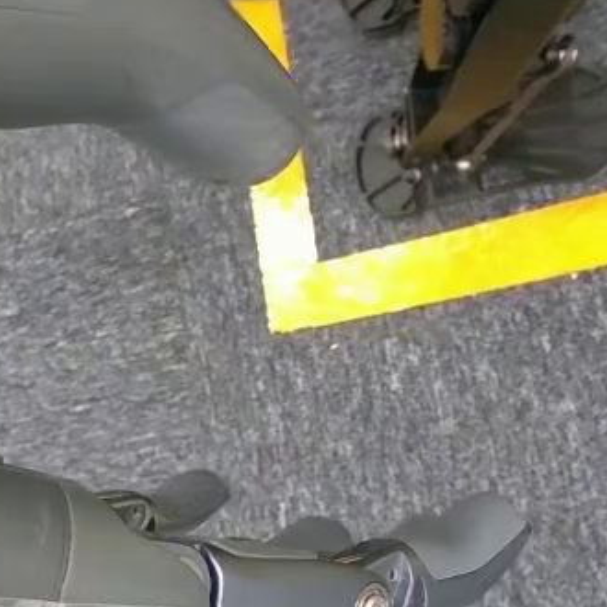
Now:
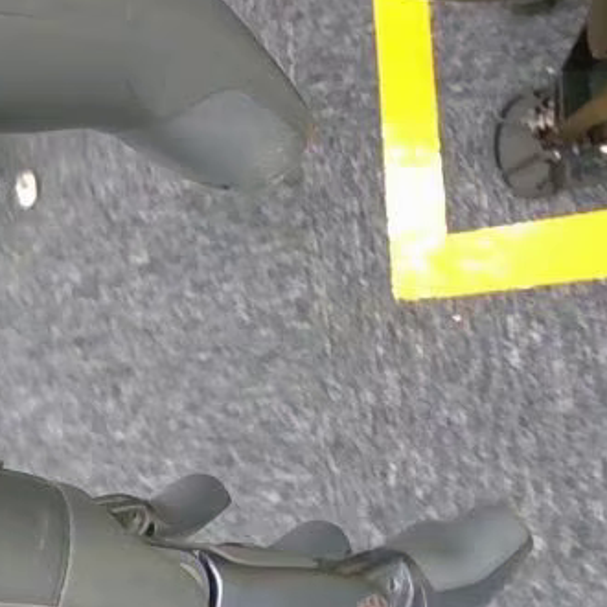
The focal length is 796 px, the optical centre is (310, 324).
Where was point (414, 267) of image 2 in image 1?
[288, 298]
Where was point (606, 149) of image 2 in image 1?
[462, 165]
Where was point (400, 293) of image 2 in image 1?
[276, 326]
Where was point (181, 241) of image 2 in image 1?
[50, 289]
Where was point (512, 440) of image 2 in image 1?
[399, 467]
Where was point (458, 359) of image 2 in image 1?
[339, 389]
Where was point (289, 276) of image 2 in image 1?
[164, 317]
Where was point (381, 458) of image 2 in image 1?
[270, 498]
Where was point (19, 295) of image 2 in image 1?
out of view
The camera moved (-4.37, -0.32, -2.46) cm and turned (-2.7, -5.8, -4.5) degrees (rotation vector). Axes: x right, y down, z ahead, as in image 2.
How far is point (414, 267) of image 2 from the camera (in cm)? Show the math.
Match in image 1: (288, 298)
Lens distortion: small
With the camera's turn undone = (288, 298) rotated by (2.7, 5.8, 4.5) degrees = (372, 262)
Disparity in x = 372 - 414 = -42 px
Pixels from centre = 372 - 310 = 62 px
Depth = (focal length * move right - pixels from centre * move ahead) / disparity = (796 * (-4.37) - 62 * (-2.46)) / (-42) = (-3478.52 - (-152.52)) / (-42) = -3326 / (-42) = 79.2 cm
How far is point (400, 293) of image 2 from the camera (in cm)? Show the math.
Match in image 1: (276, 326)
Lens distortion: small
With the camera's turn undone = (276, 326) rotated by (2.7, 5.8, 4.5) degrees = (358, 289)
Disparity in x = 358 - 400 = -42 px
Pixels from centre = 358 - 310 = 48 px
Depth = (focal length * move right - pixels from centre * move ahead) / disparity = (796 * (-4.37) - 48 * (-2.46)) / (-42) = (-3478.52 - (-118.08)) / (-42) = -3360.44 / (-42) = 80.0 cm
